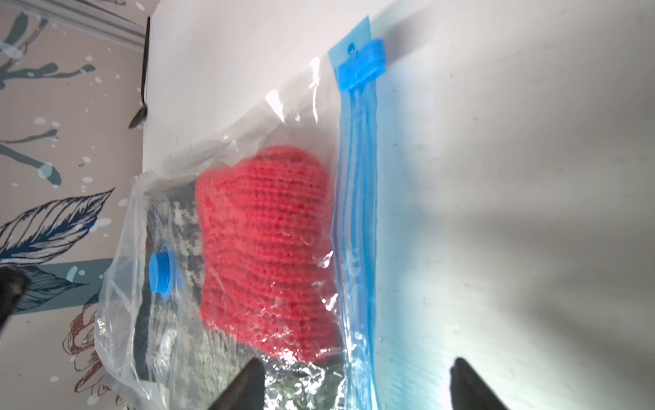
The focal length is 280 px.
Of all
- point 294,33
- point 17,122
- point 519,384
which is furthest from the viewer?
point 17,122

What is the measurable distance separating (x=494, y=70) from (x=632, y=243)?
0.07 metres

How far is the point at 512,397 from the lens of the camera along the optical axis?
0.10 m

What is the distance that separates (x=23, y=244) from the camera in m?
0.56

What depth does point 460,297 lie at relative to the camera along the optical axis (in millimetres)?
119

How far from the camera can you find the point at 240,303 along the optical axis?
0.520 feet

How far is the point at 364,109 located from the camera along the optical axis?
13.6 cm

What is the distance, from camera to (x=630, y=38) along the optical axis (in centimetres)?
8.1

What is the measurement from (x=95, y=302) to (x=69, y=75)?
425mm

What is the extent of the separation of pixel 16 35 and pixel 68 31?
0.07 metres

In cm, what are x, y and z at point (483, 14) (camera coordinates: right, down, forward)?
(6.4, -7.3, 11.3)

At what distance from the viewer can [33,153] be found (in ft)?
1.87

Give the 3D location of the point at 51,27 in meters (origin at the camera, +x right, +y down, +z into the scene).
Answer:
(-0.517, -0.311, 0.586)

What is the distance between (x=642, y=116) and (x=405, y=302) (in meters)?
0.11

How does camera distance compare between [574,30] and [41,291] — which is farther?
[41,291]

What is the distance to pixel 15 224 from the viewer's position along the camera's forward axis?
0.56m

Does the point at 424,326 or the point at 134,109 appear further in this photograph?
the point at 134,109

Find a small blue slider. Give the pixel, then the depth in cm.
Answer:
(362,67), 13.2 cm
